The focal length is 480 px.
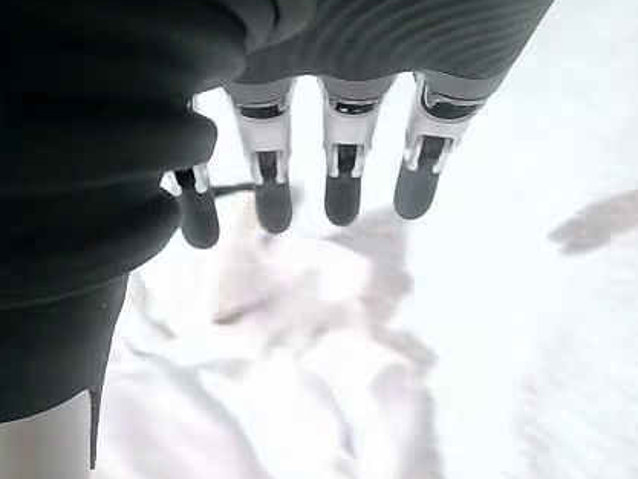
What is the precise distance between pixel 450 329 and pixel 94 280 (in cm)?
23.2

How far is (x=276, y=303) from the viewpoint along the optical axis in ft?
1.024

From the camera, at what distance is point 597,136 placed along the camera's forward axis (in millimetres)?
293

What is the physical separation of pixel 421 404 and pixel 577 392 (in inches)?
2.85

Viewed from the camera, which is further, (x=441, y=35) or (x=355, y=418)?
(x=355, y=418)

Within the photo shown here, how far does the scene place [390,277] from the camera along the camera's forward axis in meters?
0.303

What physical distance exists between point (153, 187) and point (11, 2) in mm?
27

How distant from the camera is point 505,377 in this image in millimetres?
241

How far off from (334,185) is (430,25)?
8.7cm

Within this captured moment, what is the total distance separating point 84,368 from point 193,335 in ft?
0.758

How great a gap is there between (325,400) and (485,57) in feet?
0.712

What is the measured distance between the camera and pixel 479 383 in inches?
9.63

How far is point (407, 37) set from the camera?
0.089 m

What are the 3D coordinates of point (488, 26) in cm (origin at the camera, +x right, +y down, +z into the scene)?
(2.8, -3.4, 8.8)

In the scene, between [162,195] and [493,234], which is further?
[493,234]

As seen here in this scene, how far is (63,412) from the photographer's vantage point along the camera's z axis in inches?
2.61

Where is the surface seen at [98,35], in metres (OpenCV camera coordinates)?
(-0.021, -0.019, 0.049)

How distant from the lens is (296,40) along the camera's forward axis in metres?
0.089

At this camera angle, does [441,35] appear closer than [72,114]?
No

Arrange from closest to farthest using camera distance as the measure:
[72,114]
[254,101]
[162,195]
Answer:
1. [72,114]
2. [162,195]
3. [254,101]

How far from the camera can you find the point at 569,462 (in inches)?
8.60

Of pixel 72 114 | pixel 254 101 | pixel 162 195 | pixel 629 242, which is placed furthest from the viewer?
pixel 629 242

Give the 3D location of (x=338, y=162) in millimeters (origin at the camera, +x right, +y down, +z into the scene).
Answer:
(6, -24, 163)
